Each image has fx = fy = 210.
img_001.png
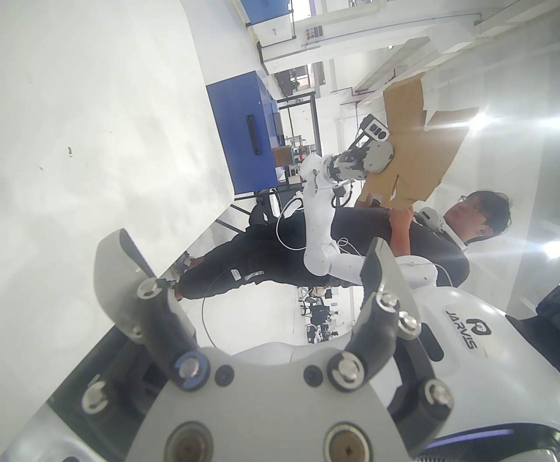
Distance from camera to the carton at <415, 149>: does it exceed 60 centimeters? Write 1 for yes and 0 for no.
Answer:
0
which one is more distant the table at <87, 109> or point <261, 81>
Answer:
Point <261, 81>
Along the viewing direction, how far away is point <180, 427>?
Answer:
4.5 centimeters
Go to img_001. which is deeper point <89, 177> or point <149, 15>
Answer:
Point <149, 15>
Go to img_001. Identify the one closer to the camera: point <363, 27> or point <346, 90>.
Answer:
Point <363, 27>
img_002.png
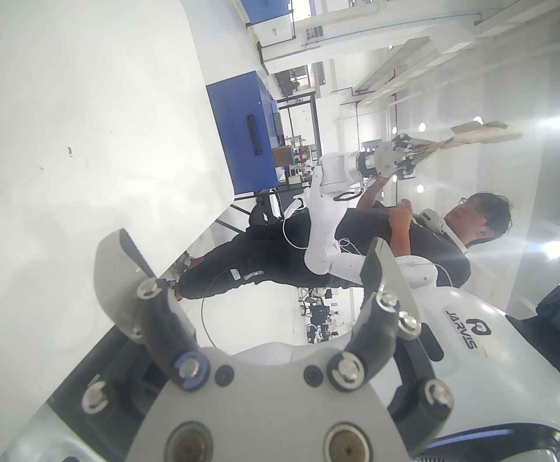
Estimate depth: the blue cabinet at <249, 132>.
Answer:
74.6 centimeters
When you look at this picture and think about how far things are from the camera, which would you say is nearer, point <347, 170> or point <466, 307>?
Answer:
Point <466, 307>
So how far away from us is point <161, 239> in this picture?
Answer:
36.3 centimeters
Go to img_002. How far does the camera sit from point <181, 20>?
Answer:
53.3 centimeters
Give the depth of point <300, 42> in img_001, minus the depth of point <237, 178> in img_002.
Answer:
421.7 centimeters
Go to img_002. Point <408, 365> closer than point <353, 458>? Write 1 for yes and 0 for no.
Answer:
0
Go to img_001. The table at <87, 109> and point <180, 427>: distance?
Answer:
36.8 centimeters
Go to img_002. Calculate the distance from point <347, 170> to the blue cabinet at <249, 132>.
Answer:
41.4 centimeters
